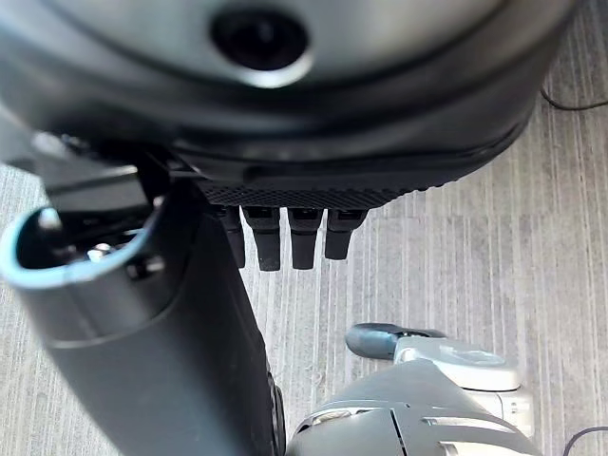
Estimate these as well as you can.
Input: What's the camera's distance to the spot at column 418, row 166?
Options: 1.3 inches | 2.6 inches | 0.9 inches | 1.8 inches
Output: 2.6 inches
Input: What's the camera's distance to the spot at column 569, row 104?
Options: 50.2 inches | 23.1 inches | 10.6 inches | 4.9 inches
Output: 23.1 inches
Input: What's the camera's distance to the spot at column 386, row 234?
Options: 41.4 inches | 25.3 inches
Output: 25.3 inches
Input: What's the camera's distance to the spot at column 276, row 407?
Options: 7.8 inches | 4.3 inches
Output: 4.3 inches
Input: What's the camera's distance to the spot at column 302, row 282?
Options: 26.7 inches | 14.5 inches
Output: 26.7 inches
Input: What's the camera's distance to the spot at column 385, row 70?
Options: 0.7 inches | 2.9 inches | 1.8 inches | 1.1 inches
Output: 1.8 inches
